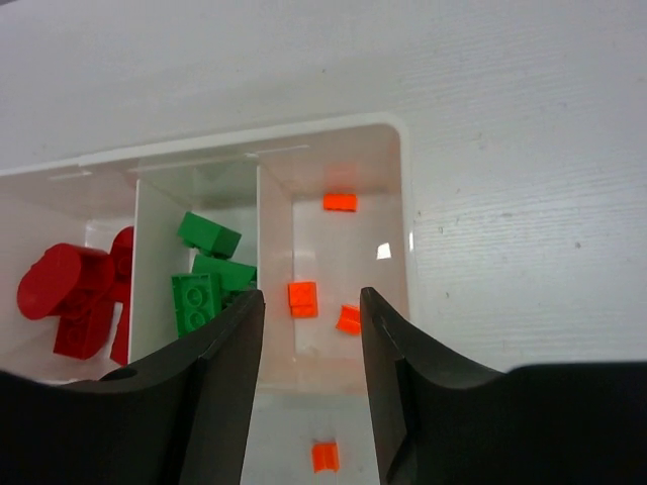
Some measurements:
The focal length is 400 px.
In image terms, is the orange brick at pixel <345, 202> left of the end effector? Nope
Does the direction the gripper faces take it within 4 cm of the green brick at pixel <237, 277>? Nope
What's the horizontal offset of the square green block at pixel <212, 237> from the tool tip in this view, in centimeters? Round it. Left by 7 cm
